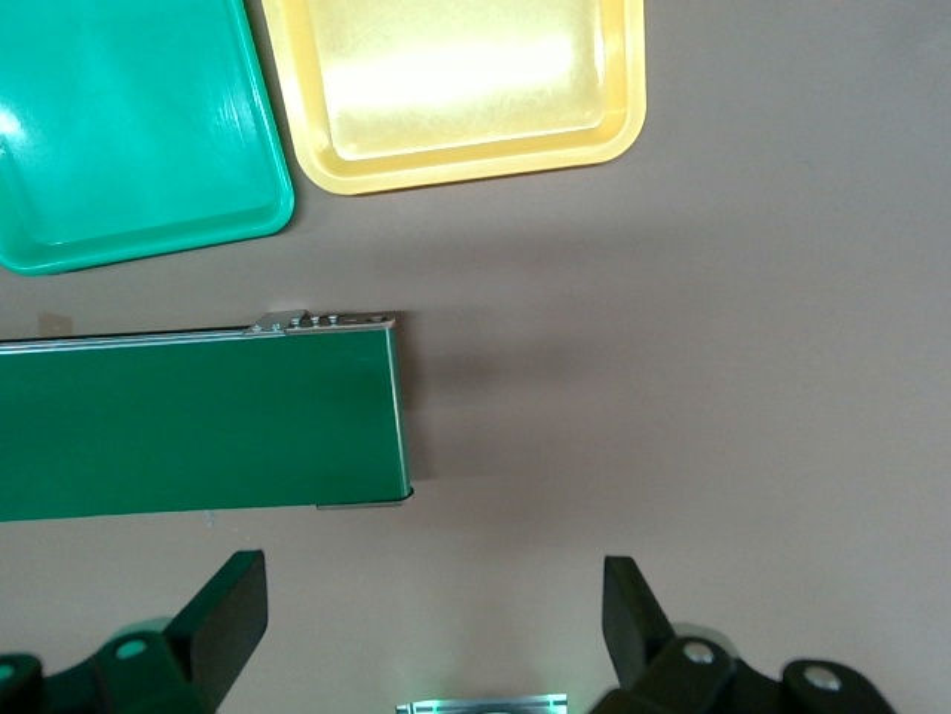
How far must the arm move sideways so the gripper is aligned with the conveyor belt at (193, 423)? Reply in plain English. Compared with the fingertips, the conveyor belt at (193, 423) sits off to the side by 0.21 m left.
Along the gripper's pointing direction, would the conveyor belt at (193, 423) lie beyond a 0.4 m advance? no
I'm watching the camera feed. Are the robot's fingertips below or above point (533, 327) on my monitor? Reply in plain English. In the image, the robot's fingertips are below point (533, 327).
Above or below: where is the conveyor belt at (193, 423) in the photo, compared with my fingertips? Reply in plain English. The conveyor belt at (193, 423) appears above the fingertips in the photo.
